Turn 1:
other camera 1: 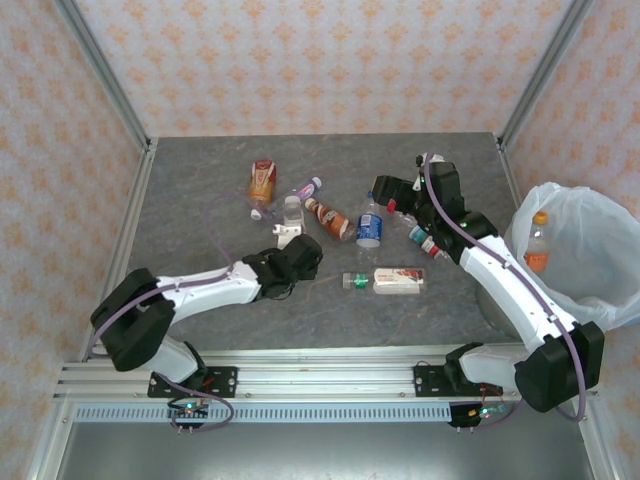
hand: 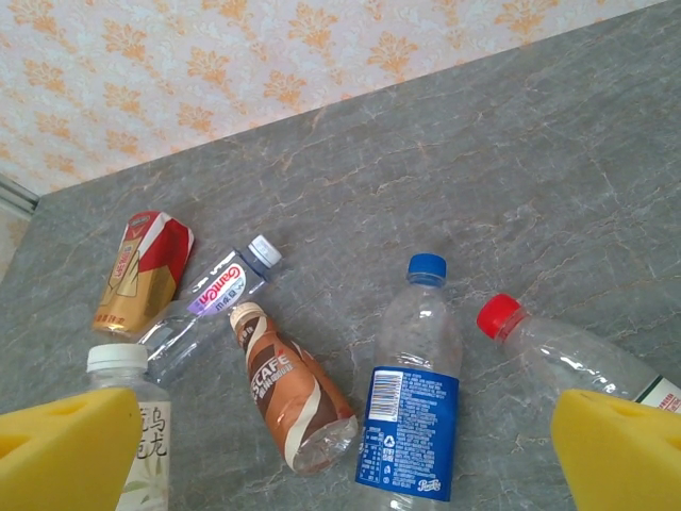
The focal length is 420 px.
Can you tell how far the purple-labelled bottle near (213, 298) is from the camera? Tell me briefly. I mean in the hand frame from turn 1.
Roughly 39.2 cm.
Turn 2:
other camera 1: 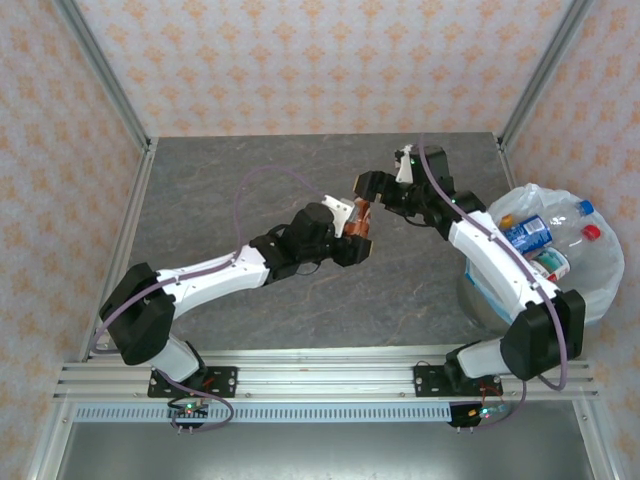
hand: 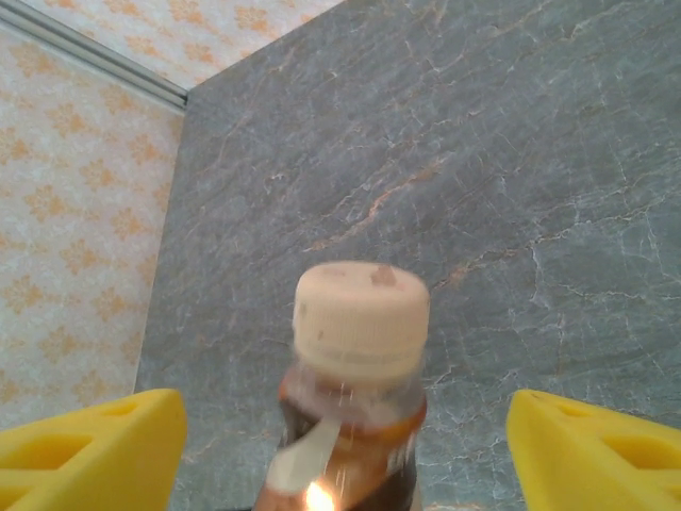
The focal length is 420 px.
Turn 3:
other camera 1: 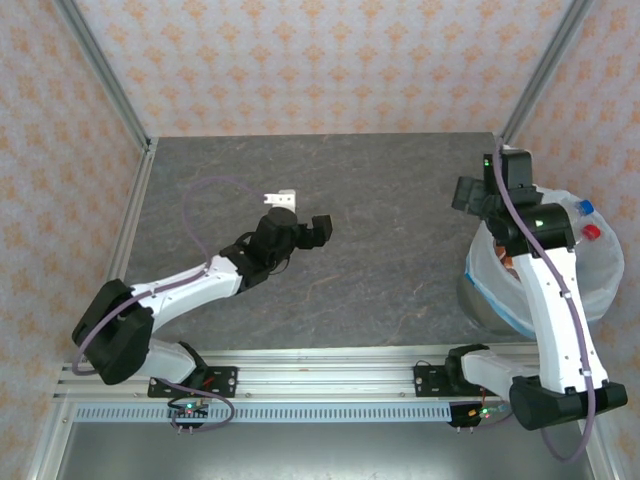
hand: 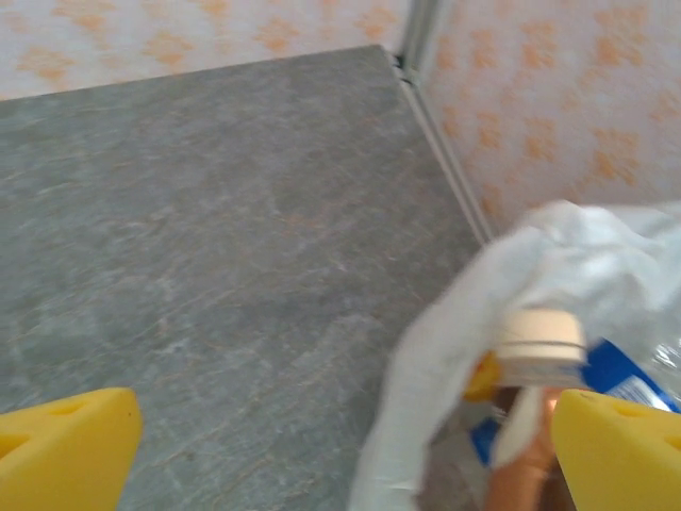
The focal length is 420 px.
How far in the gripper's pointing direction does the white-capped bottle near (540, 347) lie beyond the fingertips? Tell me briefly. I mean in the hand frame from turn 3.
About 5.7 cm, forward only.
